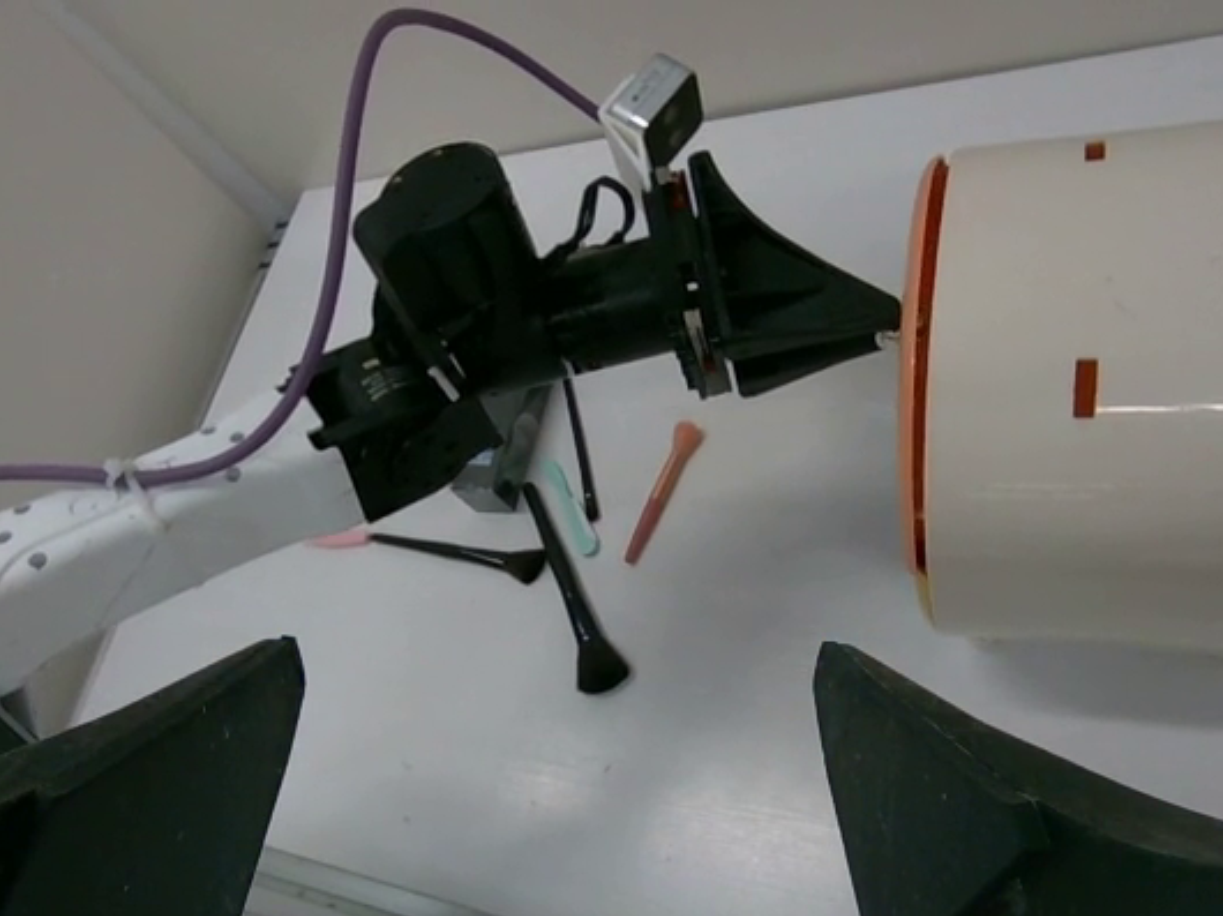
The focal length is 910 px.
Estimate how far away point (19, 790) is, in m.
0.083
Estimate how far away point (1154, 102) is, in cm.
64.2
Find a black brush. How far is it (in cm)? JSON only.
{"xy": [573, 589], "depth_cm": 67.0}
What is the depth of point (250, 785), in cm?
12.8
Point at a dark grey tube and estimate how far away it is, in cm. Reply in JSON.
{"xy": [501, 474], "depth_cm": 70.8}
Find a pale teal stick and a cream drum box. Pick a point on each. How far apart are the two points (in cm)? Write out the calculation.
Pale teal stick: pixel (564, 490), depth: about 71.6 cm
Cream drum box: pixel (1122, 393), depth: about 32.7 cm
Offset in the image plane: about 21.4 cm
Depth offset = 71.6 - 32.7 = 38.9 cm
Distance = sqrt(offset in the image plane^2 + depth offset^2) = sqrt(21.4^2 + 38.9^2) = 44.4 cm
